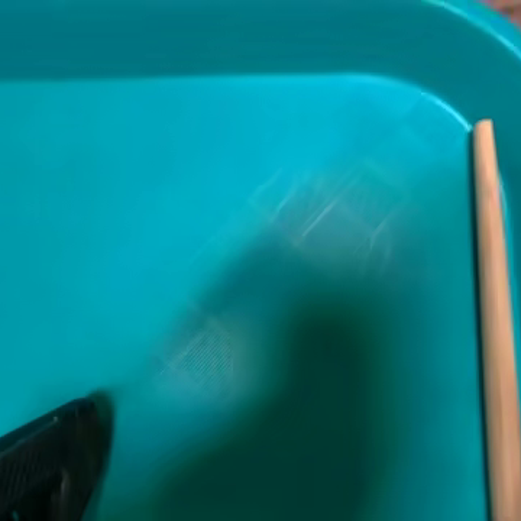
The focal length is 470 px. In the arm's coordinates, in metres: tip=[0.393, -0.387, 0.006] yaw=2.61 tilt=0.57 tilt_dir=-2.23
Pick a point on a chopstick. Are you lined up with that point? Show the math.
Chopstick: pixel (500, 333)
Spot straight below the gripper: (323, 419)
Error right in the picture ~ 0.037 m
Error up in the picture ~ 0.020 m
Picture right, in the arm's axes = (cos(yaw), sin(yaw)) = (cos(2.61), sin(2.61)) = (-0.862, 0.507)
Picture up, in the arm's axes = (-sin(yaw), cos(yaw)) = (-0.507, -0.862)
Move = error right * picture right + error up * picture up = 0.037 * (-0.862, 0.507) + 0.020 * (-0.507, -0.862) = (-0.042, 0.002) m
Goal = tip + move = (0.393, -0.387) + (-0.042, 0.002) = (0.351, -0.385) m
Distance to move = sqrt((-0.042)**2 + 0.002**2) = 0.042 m
Lined up (within 0.02 m)? 0.042 >= 0.02, so no
